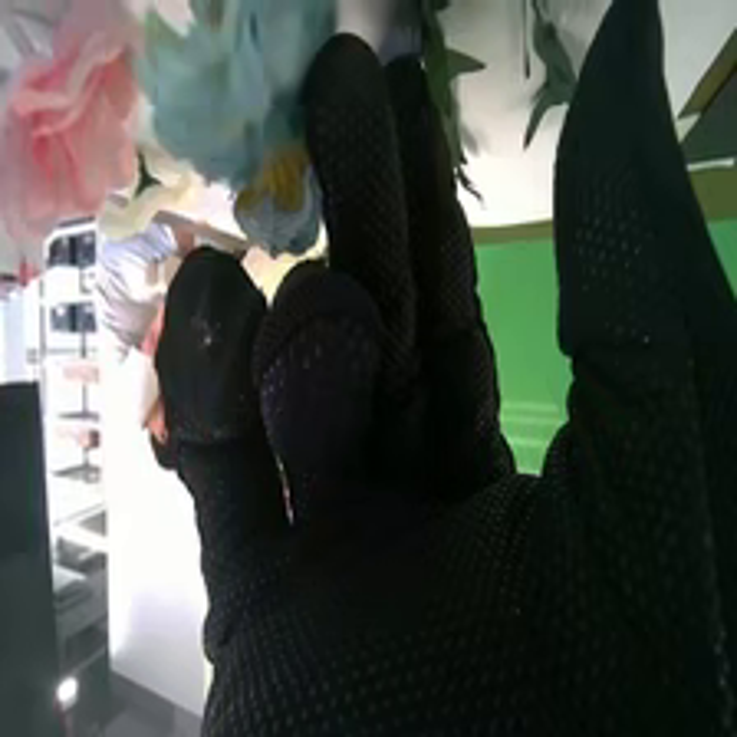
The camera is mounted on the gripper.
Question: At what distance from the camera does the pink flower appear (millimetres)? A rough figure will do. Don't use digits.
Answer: one hundred one millimetres

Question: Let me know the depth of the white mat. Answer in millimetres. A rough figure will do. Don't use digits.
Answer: not in view

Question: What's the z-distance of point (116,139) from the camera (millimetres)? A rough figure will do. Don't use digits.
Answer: one hundred twelve millimetres

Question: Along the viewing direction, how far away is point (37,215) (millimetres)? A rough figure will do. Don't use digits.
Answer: one hundred five millimetres

